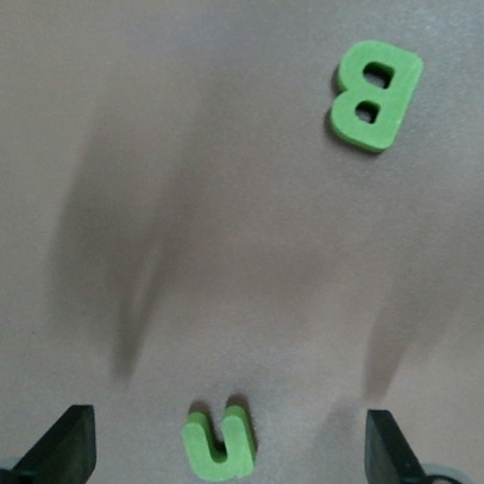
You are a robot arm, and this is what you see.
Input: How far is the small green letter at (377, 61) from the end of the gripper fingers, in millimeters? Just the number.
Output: 134
